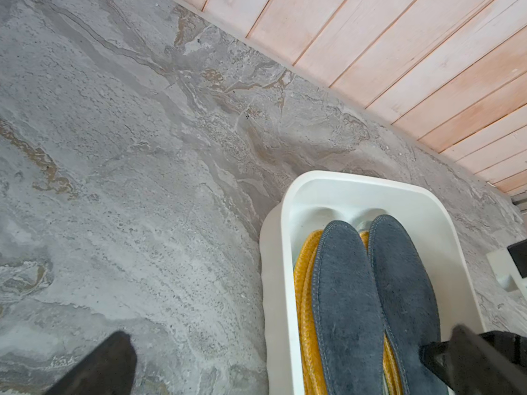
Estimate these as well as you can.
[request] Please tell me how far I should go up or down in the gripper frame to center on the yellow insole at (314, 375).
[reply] Down by 16.0 centimetres
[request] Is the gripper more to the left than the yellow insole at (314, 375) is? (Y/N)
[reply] Y
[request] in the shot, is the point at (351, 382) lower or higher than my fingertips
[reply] Lower
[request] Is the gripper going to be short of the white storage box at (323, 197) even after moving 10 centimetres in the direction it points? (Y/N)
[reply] Y
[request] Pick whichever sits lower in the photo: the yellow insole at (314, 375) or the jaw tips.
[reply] The yellow insole at (314, 375)
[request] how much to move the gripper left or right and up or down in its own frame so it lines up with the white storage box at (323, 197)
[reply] Right by 3.1 centimetres, down by 8.5 centimetres
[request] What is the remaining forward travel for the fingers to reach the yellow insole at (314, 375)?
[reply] 8.7 centimetres
